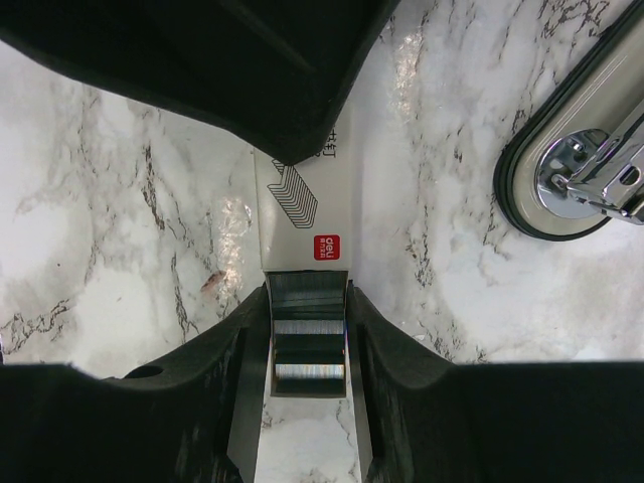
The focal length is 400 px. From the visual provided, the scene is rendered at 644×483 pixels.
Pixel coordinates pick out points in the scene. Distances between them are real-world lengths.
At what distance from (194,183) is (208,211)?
0.01 m

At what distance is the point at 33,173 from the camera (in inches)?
5.66

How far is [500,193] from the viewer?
134mm

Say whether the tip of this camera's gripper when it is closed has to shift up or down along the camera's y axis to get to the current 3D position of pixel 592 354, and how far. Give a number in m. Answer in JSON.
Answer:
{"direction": "down", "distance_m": 0.025}

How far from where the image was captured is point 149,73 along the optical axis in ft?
0.22

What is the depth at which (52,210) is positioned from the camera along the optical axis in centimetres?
14.8

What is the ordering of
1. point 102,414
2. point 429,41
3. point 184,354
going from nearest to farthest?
point 102,414
point 184,354
point 429,41

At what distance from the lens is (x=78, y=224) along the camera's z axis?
149 mm

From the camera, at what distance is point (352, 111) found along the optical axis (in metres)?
0.13

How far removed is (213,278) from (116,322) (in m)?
0.05

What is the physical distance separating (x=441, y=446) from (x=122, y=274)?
14.6 centimetres

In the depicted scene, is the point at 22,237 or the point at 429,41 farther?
the point at 22,237

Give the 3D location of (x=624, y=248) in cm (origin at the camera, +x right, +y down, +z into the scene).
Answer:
(10.9, 0.2, 14.2)

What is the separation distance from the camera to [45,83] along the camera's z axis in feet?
0.44

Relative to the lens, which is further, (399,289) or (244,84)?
(399,289)

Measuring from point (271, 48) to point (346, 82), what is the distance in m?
0.02

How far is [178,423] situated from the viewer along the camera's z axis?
5.6cm

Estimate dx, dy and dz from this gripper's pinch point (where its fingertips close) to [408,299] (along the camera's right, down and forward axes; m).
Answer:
(0.038, 0.002, 0.003)

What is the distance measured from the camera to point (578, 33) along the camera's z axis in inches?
4.80

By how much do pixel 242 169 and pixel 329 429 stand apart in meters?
0.12

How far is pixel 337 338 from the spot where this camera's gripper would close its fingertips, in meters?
0.02

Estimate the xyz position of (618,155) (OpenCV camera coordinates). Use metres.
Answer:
(0.077, -0.023, 0.103)

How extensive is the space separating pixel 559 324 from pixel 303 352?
0.10 meters

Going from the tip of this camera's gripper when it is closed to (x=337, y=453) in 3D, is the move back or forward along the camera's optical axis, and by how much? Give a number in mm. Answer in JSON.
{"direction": "forward", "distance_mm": 27}

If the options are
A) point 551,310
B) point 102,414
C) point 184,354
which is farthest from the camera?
point 551,310

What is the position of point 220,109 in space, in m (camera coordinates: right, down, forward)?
(-0.022, -0.029, 0.084)

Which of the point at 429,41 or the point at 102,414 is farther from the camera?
the point at 429,41
